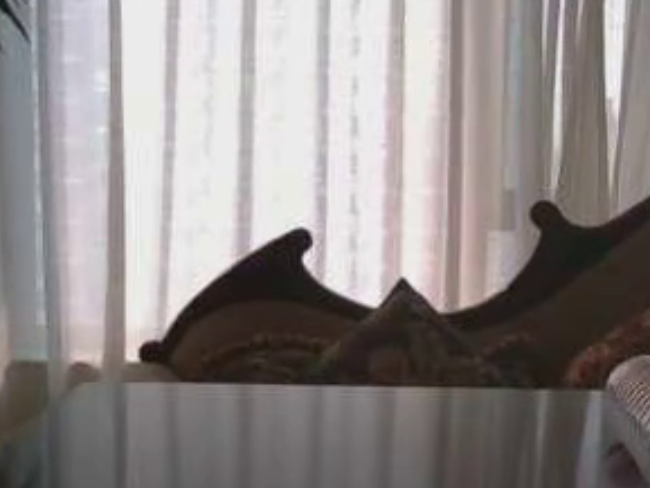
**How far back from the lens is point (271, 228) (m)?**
That's 2.536 m.

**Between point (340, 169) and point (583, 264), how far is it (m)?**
Around 0.829 m, point to point.

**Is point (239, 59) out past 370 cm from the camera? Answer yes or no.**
No.

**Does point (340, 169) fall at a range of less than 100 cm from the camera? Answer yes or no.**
No.

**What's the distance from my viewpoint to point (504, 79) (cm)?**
Point (504, 79) sits about 254.5 cm away.

